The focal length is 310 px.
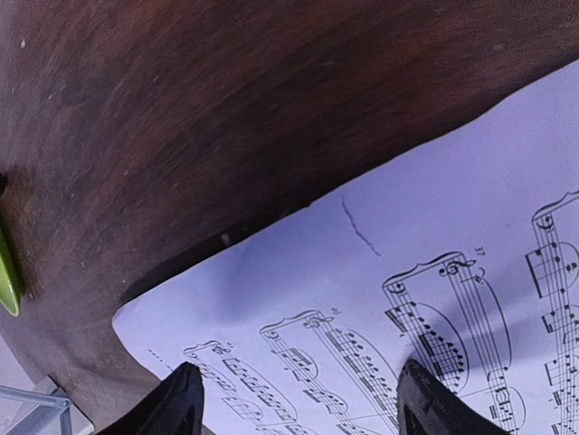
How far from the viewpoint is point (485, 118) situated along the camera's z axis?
60mm

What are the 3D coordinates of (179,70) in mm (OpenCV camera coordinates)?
(-36, -45, 84)

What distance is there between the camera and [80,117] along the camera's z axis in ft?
0.350

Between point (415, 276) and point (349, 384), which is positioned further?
point (349, 384)

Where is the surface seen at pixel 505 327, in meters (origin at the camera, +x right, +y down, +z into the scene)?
(0.064, 0.034, 0.073)

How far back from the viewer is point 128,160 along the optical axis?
103 millimetres

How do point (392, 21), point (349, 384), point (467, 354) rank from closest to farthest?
1. point (392, 21)
2. point (467, 354)
3. point (349, 384)

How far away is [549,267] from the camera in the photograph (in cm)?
6.4

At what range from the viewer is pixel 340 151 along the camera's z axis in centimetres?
7.6

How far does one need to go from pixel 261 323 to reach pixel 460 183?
7.7cm

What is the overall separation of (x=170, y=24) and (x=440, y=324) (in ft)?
0.409

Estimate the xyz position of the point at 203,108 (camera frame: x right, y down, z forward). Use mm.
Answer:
(-27, -32, 85)

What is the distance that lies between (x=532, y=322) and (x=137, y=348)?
0.583 feet

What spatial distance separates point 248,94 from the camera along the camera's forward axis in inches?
3.12

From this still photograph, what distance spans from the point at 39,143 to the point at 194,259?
0.398 feet

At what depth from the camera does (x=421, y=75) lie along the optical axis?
0.206ft

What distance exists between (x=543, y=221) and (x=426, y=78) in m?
0.048

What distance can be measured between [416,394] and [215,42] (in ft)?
0.386

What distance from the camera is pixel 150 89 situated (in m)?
0.090

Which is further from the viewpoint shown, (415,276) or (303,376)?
(303,376)

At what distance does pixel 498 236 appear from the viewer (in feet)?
0.221

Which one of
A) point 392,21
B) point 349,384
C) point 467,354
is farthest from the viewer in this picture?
point 349,384
